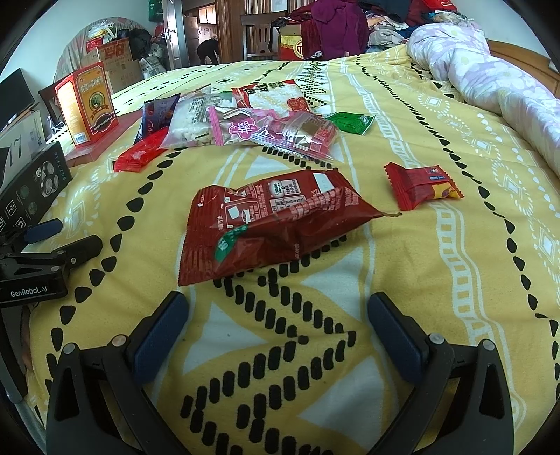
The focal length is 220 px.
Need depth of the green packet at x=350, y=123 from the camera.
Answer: About 8.0 inches from the camera.
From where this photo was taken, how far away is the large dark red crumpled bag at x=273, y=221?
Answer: Roughly 3.8 inches from the viewpoint.
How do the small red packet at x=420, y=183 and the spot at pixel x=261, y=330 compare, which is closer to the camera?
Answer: The spot at pixel x=261, y=330 is closer to the camera.
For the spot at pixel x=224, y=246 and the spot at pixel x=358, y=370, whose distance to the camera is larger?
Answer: The spot at pixel x=224, y=246, it's more distant.
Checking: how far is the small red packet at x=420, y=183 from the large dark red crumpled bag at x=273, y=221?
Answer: Approximately 4.4 inches.
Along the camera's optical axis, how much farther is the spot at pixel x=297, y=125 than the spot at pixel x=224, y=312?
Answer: Something like 3.2 inches.
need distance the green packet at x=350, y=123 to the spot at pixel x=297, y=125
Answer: Best guess: 2.8 inches.
